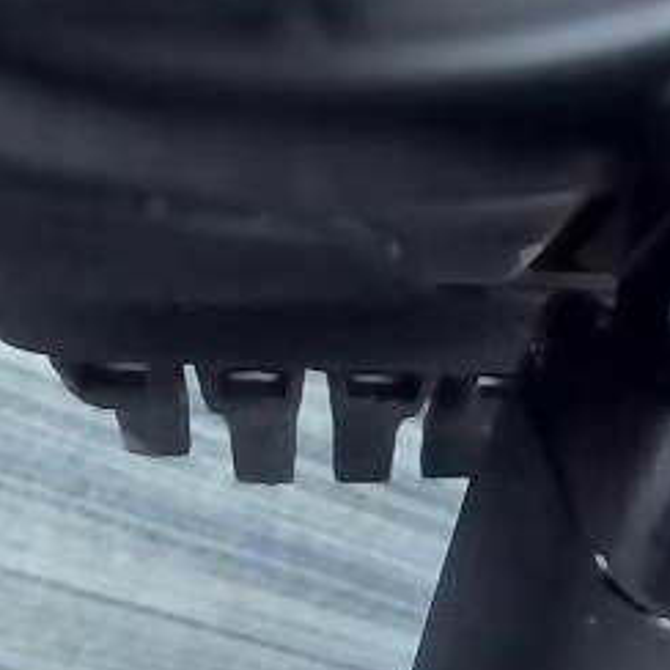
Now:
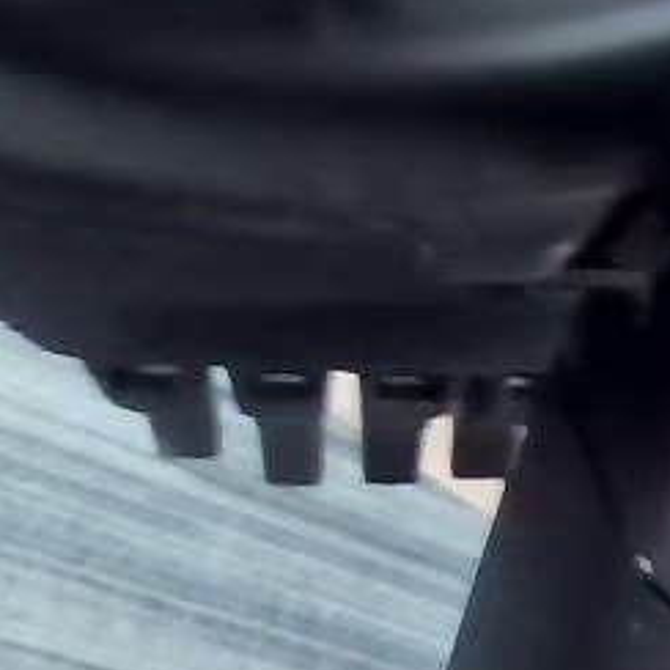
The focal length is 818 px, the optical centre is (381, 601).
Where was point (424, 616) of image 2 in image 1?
[411, 546]
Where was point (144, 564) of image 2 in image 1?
[140, 494]
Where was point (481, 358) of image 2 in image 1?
on the gripper
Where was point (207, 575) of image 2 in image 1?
[201, 505]
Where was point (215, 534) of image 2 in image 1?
[209, 465]
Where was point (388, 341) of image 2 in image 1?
on the gripper
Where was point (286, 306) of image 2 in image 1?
on the gripper
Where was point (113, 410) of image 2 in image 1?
hidden
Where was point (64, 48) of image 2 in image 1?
on the gripper
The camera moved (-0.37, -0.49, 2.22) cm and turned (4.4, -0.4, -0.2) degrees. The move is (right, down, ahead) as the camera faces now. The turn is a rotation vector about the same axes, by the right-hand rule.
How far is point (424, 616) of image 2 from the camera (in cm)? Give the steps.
Match in image 1: (411, 546)
Lens distortion: small
Corrected for the turn = (411, 546) rotated by (-4.4, 0.4, 0.2) degrees = (417, 609)
Shift in x = 417 - 424 = -7 px, too small to triangulate
Depth by eye: about 55.8 cm
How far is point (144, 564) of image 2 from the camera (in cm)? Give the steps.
Match in image 1: (140, 494)
Lens distortion: small
Corrected for the turn = (140, 494) rotated by (-4.4, 0.4, 0.2) degrees = (148, 557)
Shift in y = 557 - 564 = -7 px, too small to triangulate
Depth by eye: about 48.9 cm
